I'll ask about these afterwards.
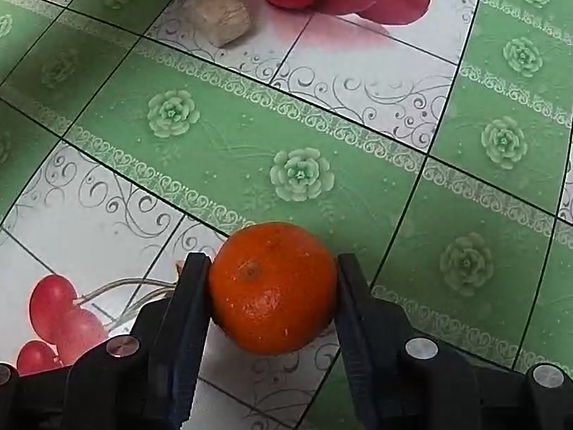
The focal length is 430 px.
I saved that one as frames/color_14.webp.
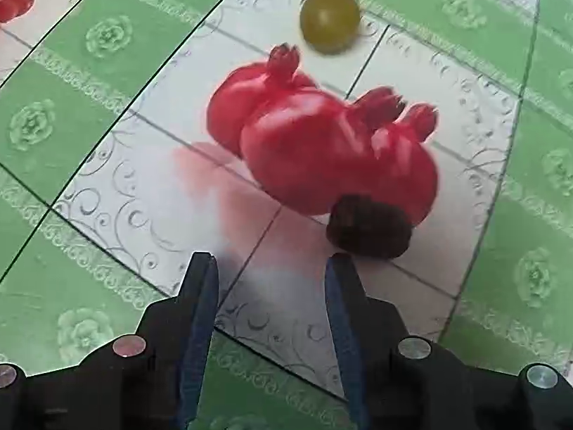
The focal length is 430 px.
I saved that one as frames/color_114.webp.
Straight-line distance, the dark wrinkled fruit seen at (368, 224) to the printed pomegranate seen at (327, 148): 3.2 cm.
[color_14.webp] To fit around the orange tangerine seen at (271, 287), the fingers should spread 3.0 cm.
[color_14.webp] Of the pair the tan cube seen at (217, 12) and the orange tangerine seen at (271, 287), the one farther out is the tan cube.
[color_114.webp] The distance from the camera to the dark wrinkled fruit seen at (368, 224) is 13.2 cm.
